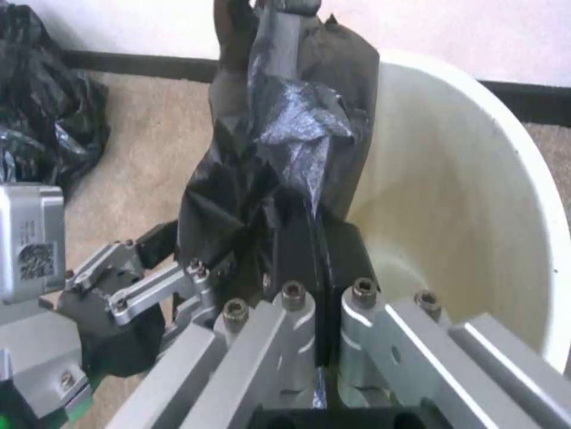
From where the picture was taken, the spot at (491, 132) is about 20 centimeters away.
Looking through the camera, the spot at (107, 233) is about 65 centimeters away.
The spot at (55, 105) is at a depth of 63 centimeters.
In this image, the depth of the spot at (113, 43) is roughly 75 centimeters.
The estimated depth of the spot at (163, 133) from the camera is 70 centimeters.
The 3D distance between the spot at (107, 233) and the spot at (113, 43) comes to 39 centimeters.
